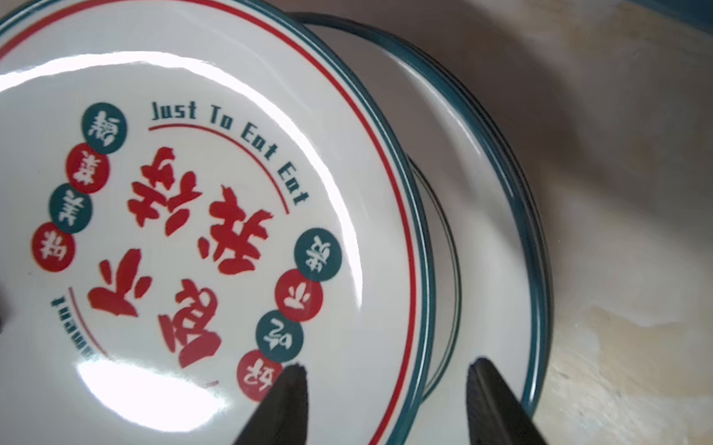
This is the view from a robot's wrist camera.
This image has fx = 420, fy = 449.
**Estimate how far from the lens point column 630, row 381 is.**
15.6 cm

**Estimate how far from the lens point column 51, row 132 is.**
16.2 cm

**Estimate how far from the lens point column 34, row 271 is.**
17.7 cm

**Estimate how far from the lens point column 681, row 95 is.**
12.6 cm

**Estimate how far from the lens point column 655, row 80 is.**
12.8 cm

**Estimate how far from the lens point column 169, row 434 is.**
17.9 cm

